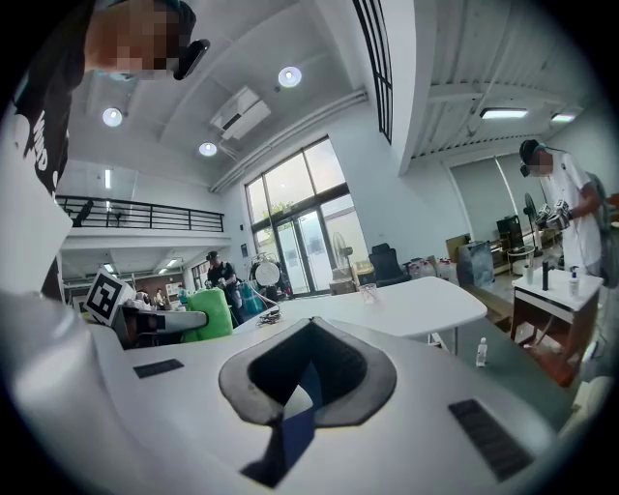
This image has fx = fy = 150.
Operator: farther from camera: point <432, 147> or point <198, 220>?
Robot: point <198, 220>
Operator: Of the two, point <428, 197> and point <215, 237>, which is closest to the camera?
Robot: point <428, 197>
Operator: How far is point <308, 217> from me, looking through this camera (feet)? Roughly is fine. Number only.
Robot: 13
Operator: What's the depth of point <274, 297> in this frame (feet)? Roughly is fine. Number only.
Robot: 13
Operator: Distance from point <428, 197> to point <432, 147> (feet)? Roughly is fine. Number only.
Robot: 4
